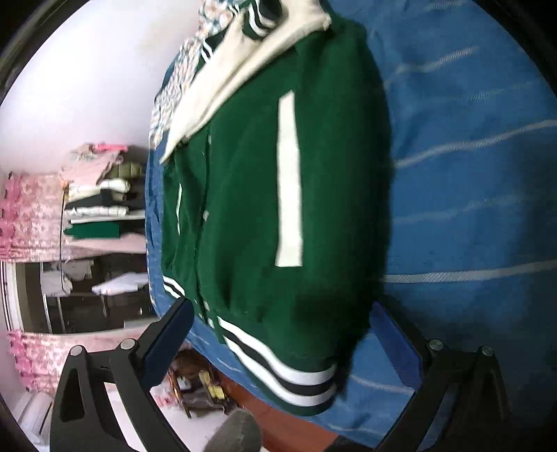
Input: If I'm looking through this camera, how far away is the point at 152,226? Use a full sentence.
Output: From the viewpoint of this photo, the point at 152,226 is 77.0 centimetres away.
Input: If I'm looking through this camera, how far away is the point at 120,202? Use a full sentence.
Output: From the viewpoint of this photo, the point at 120,202 is 140.7 centimetres away.
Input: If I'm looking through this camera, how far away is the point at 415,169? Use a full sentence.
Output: From the viewpoint of this photo, the point at 415,169 is 10.0 centimetres away.
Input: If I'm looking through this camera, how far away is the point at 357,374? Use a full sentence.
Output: From the viewpoint of this photo, the point at 357,374 is 12.8 centimetres away.
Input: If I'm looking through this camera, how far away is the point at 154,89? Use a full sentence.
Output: From the viewpoint of this photo, the point at 154,89 is 105.8 centimetres away.
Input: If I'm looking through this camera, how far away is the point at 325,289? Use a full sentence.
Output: From the viewpoint of this photo, the point at 325,289 is 11.7 centimetres away.
